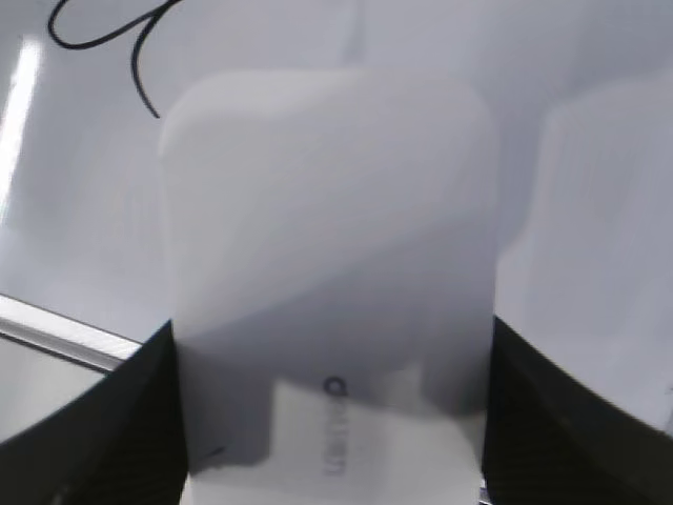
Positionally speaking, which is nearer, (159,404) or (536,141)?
(159,404)

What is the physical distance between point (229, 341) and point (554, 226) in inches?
6.23

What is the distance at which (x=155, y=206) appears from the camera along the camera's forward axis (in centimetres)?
21.8

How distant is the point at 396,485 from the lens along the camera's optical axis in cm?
10.8

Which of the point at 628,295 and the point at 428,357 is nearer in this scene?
the point at 428,357

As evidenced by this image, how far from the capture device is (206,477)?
106 mm

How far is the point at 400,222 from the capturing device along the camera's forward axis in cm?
9.7

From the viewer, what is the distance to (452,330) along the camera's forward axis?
10.1cm

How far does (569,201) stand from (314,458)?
6.08 inches

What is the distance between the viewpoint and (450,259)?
10.0 cm

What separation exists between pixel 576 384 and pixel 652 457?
21 millimetres

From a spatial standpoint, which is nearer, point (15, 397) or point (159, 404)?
point (159, 404)

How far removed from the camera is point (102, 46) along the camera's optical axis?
20.6 cm

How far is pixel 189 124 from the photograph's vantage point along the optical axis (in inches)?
3.62

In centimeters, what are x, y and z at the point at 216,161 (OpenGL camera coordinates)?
(-2.2, 1.3, -9.3)

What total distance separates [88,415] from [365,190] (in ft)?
0.189

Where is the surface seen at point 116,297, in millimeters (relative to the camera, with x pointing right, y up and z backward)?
(-97, -28, -226)

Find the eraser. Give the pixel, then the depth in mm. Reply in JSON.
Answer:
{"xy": [332, 241], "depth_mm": 97}
